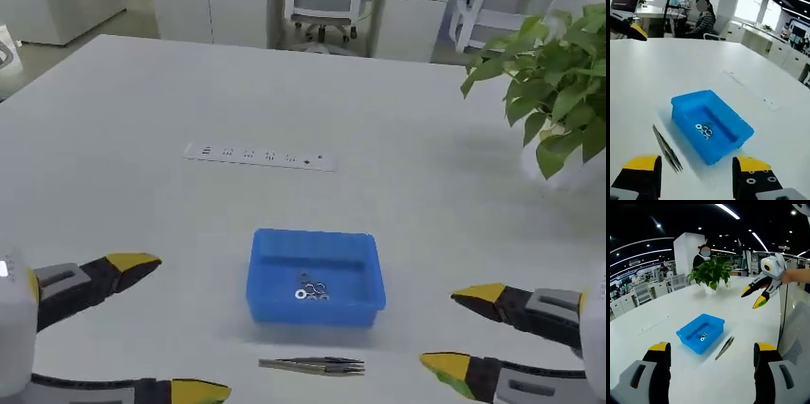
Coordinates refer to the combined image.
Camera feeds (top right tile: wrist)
Input: Using depth, how far is the container at pixel (691, 108) from the tweezers at pixel (666, 148) (centimeters)? Tell me briefly.
Output: Roughly 13.5 centimeters in a straight line.
Input: Using depth, how far is the surface at (704, 20) from the surface at (747, 173) (centimeters)? Tell me briefly.
Output: Roughly 235.2 centimeters in a straight line.
Input: Using depth, how far is the surface at (699, 85) from the surface at (784, 55) (centimeters)? Tell me briefly.
Output: Roughly 249.0 centimeters in a straight line.
Input: Using depth, how far is the surface at (725, 16) from the surface at (618, 115) (centimeters)? Tell me briefly.
Output: Roughly 246.9 centimeters in a straight line.
